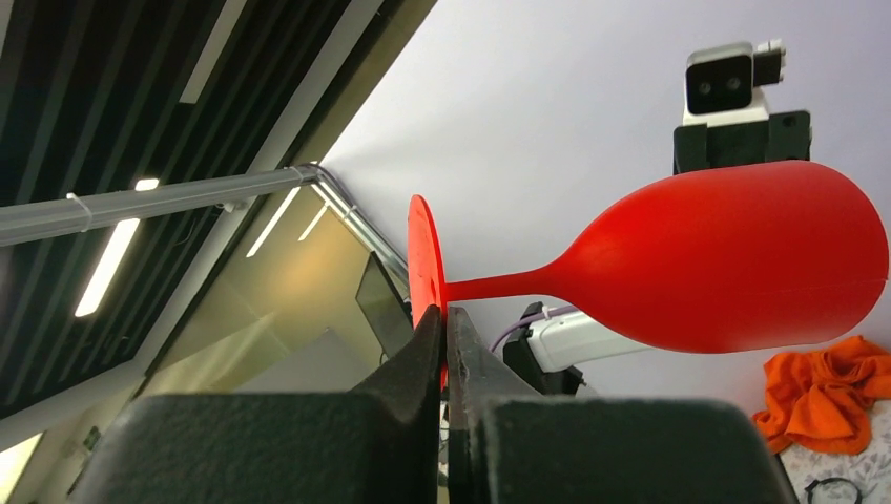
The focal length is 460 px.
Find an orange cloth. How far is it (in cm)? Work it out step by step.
Pixel: (827, 383)
Endpoints: (820, 452), (823, 350)
Apparent size = √((823 − 820)² + (452 − 350)²) = 102 px
Real size ≈ 14.6 cm
Distance = focal length × real size ÷ apparent size = 460 × 14.6 ÷ 102 = 65.8 cm
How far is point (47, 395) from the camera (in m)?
3.264
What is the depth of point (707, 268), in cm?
13.7
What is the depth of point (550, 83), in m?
0.756
